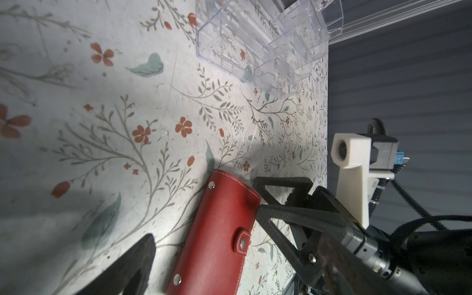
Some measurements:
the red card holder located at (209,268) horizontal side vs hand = Left
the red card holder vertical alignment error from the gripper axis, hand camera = 57 mm down
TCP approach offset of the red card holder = 17 mm
